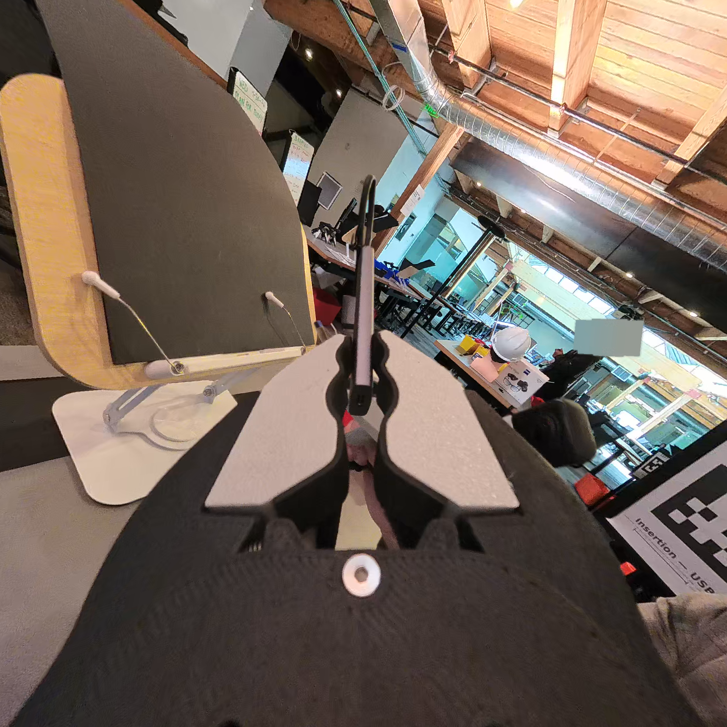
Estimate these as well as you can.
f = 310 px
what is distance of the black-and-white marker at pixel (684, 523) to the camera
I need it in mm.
569 millimetres

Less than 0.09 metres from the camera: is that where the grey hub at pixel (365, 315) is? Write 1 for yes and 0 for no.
0

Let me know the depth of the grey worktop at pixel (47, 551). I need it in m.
0.266 metres

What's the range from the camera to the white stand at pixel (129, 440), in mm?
376 millimetres

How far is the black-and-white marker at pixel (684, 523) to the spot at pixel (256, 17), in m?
7.751 metres

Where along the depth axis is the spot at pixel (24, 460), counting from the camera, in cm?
30.4 centimetres

